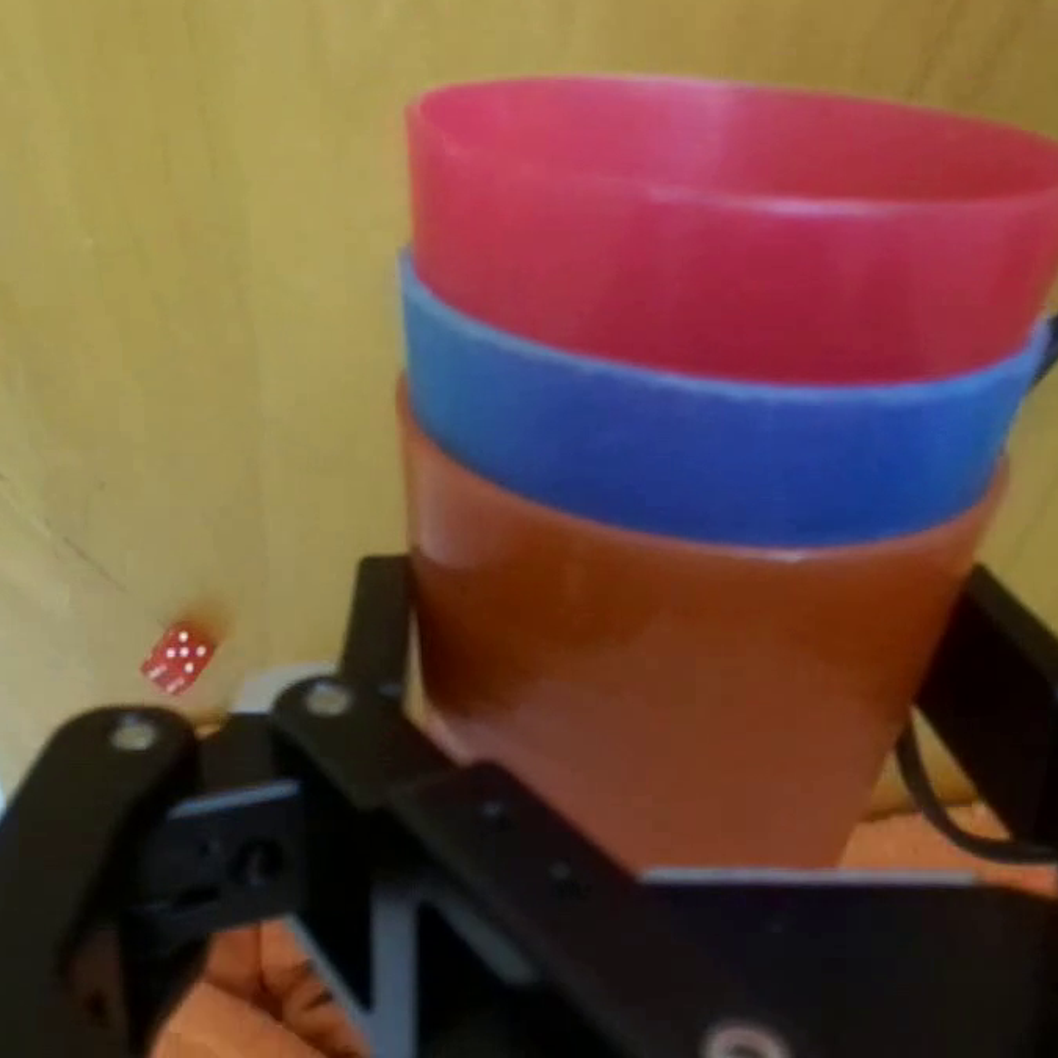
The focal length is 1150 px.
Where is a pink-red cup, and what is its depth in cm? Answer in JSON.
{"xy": [712, 282], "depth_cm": 10.3}
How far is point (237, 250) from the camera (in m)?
0.262
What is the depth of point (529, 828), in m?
0.093
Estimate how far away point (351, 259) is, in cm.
25.2
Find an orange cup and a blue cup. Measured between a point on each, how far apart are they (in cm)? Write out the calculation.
Orange cup: at (681, 682), depth ≈ 12.7 cm
Blue cup: at (712, 447), depth ≈ 11.1 cm
Gap across the image ≈ 2.5 cm
Depth gap = 12.7 - 11.1 = 1.6 cm
Distance = sqrt(gap across the image^2 + depth gap^2) = sqrt(2.5^2 + 1.6^2) = 3.0 cm
